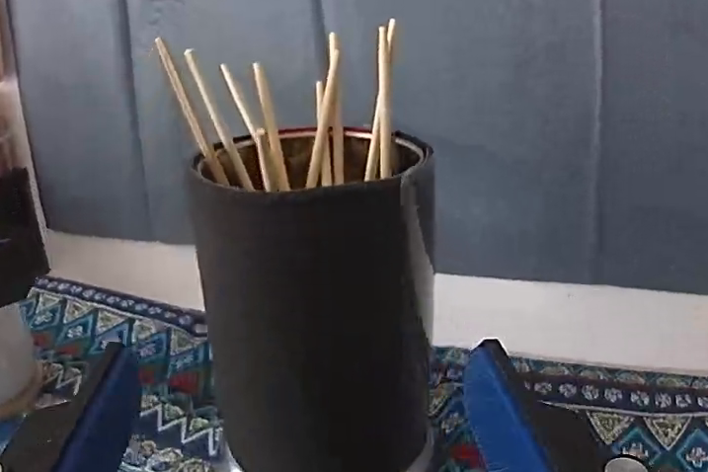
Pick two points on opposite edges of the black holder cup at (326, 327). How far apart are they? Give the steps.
Actual size ≈ 9.6 cm
Opposite edges: (208, 327), (431, 327)
Size in pixels = 431 - 208 = 223 px
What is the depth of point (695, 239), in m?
0.363
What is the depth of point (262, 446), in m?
0.263
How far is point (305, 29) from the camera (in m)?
0.448
